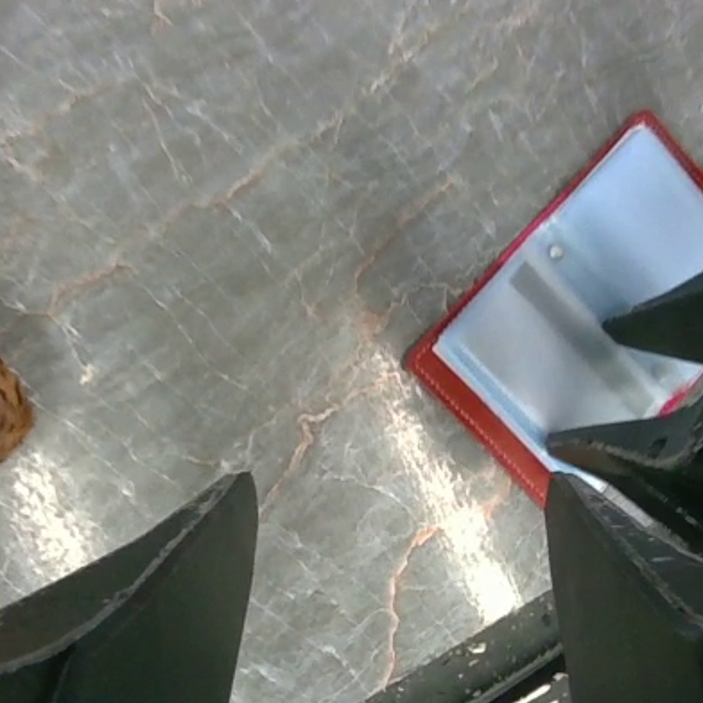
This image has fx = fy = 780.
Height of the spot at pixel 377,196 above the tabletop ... 0.00m
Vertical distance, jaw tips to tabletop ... 0.15m
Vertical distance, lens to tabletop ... 0.30m
